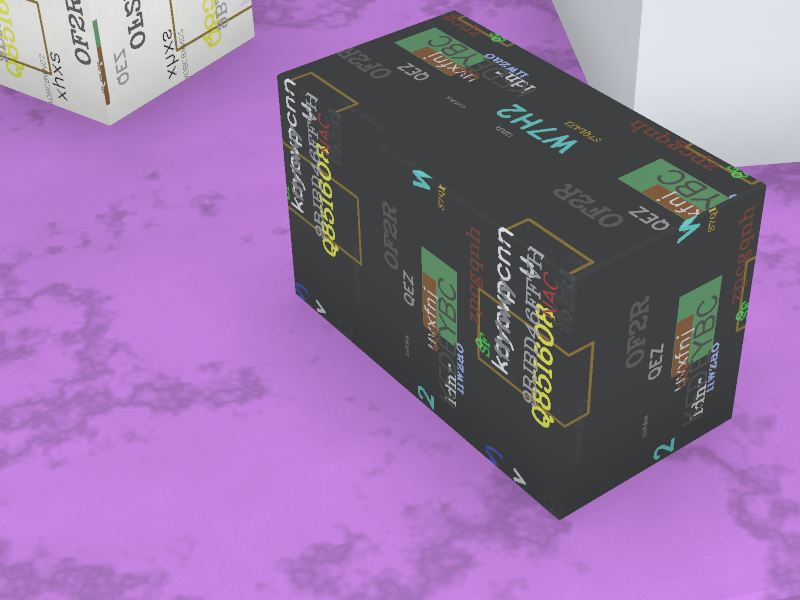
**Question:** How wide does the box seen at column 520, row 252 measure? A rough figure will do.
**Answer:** 10 centimeters

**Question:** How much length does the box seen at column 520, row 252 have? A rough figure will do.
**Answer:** 15 centimeters

